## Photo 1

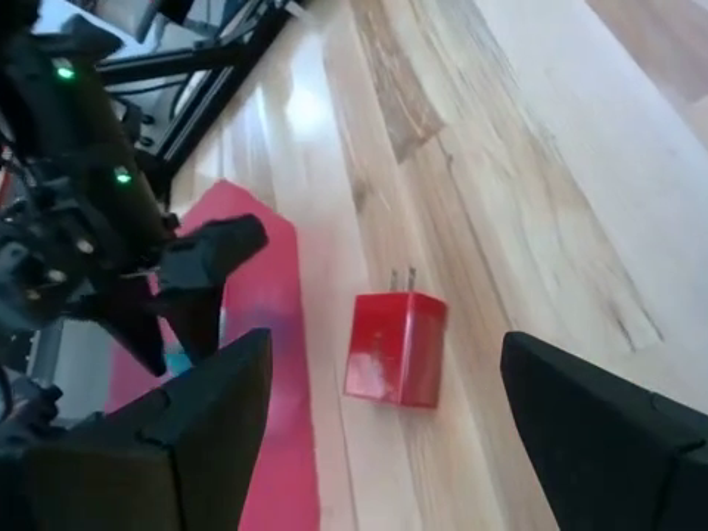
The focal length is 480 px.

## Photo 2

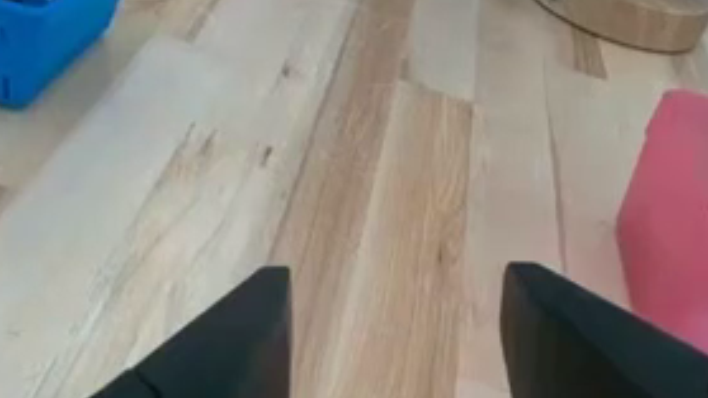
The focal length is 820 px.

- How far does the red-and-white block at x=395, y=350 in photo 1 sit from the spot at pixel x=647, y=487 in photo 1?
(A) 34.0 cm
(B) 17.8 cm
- B
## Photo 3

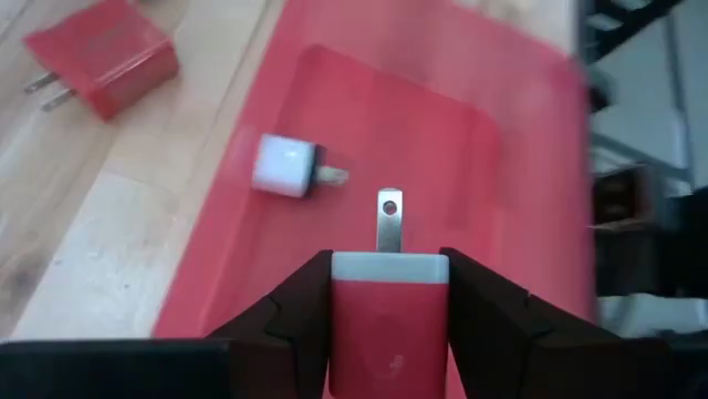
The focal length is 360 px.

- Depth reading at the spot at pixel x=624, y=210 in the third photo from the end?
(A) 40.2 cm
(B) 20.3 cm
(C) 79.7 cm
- B
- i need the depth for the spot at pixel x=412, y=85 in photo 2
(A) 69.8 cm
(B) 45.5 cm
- B
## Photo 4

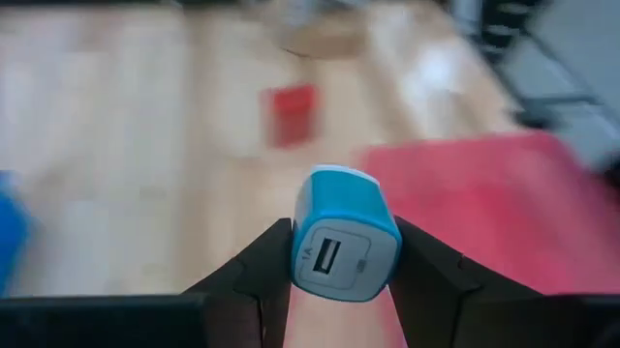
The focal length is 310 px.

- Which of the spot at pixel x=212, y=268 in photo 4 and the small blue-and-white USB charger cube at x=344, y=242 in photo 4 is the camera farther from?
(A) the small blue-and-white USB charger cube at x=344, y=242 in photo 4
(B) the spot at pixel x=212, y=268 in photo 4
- B
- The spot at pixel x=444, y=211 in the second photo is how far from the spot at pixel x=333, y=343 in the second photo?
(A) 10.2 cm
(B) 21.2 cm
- A
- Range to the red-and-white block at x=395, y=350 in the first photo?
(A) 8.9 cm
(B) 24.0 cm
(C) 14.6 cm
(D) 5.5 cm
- B
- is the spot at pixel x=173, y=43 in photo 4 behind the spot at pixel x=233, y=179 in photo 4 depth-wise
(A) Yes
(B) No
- A
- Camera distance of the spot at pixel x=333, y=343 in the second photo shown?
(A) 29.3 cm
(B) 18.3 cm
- A
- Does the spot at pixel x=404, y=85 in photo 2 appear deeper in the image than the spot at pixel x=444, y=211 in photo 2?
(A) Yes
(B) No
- A
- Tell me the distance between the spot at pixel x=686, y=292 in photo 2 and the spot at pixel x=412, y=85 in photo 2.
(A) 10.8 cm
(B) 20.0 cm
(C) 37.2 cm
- B
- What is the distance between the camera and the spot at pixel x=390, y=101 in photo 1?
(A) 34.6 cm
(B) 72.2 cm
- A
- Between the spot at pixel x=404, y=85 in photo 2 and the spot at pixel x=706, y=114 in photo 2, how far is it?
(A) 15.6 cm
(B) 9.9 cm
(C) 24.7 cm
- A
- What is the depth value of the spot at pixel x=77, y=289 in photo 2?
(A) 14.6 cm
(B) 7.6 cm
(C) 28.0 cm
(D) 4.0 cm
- C
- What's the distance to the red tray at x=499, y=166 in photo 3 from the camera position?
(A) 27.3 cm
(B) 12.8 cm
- A
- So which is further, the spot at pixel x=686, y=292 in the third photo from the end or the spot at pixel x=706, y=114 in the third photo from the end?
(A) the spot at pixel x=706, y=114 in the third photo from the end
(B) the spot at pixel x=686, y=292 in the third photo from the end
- A
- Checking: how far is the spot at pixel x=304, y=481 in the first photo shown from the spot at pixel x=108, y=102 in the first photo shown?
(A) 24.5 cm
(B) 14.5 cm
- A
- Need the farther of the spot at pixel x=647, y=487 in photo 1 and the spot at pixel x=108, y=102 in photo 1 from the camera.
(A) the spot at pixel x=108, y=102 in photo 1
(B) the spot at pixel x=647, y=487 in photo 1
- A
